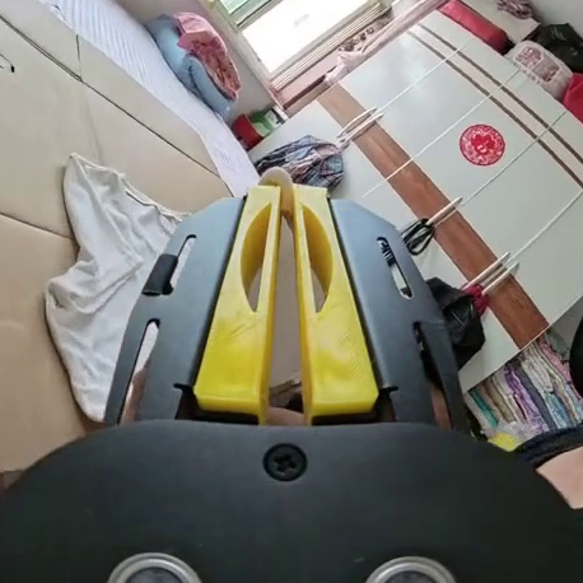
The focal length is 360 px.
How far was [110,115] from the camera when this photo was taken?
1.05 meters

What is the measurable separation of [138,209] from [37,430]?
2.162ft

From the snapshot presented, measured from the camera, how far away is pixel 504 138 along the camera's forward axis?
3325mm

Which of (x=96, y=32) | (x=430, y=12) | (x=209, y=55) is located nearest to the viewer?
(x=96, y=32)

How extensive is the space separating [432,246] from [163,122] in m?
2.97

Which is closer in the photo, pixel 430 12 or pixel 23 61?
pixel 23 61

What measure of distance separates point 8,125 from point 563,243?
13.942 ft

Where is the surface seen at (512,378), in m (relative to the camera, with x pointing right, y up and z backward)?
(2.229, -1.019, -3.331)

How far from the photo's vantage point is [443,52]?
11.896 ft

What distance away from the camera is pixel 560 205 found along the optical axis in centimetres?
310.0

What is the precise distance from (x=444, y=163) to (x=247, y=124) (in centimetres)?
264.9

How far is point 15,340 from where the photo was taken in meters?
0.43

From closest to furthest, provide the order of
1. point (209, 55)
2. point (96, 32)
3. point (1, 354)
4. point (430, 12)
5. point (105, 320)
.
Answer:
point (1, 354) → point (105, 320) → point (96, 32) → point (209, 55) → point (430, 12)

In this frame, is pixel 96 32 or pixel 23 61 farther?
pixel 96 32

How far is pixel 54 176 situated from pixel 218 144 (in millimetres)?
2012

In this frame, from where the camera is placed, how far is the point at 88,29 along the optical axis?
1.29m

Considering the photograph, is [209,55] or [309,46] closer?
[209,55]

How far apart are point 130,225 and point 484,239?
352.2 centimetres

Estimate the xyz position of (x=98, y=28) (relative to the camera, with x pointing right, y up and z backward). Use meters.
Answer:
(-1.112, 1.407, -1.436)

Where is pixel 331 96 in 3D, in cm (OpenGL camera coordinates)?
(56.4, 253.4, -418.9)

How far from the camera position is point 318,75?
14.845ft

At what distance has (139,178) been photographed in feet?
3.39

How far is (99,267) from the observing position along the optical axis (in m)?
0.66
